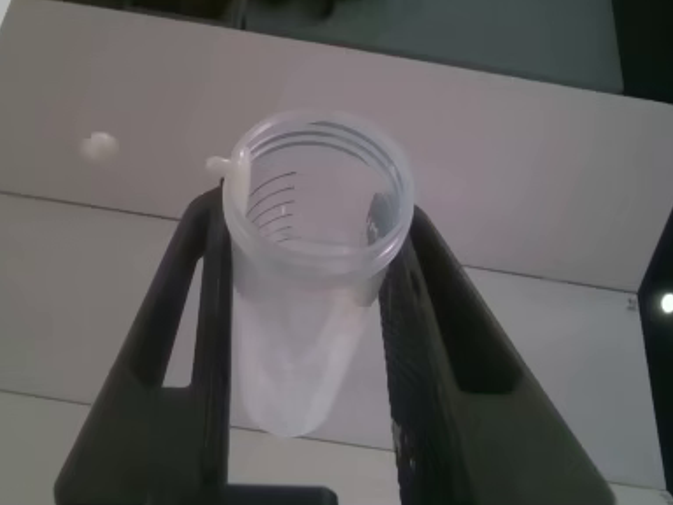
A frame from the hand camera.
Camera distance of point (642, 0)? about 3.08 meters
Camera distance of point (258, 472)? about 1.01 meters
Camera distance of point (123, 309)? about 1.07 meters
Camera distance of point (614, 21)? about 3.26 meters
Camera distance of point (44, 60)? about 1.03 meters
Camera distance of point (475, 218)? about 1.27 meters
